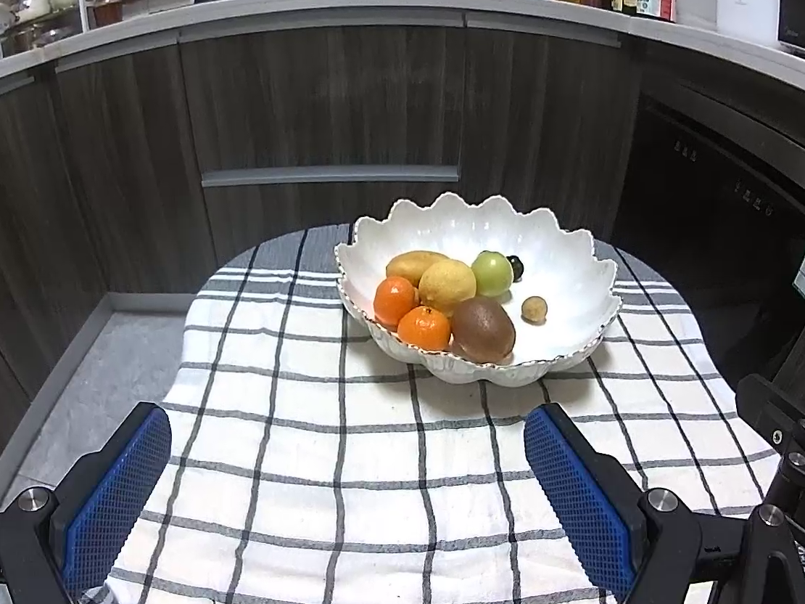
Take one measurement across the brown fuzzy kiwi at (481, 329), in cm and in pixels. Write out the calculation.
Actual size: about 5.6 cm
Edges: (451, 328), (515, 332)
Apparent size = sqrt((515 - 451)^2 + (332 - 328)^2) = 64 px
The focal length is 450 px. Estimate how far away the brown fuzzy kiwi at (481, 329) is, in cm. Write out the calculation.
Distance from the camera = focal length * actual size / apparent size = 450 * 5.6 / 64 = 39.4 cm
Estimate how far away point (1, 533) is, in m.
0.05
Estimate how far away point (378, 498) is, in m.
0.29
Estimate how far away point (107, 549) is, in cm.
6.7
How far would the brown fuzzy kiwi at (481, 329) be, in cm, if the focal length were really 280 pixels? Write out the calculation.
Distance from the camera = focal length * actual size / apparent size = 280 * 5.6 / 64 = 24.5 cm
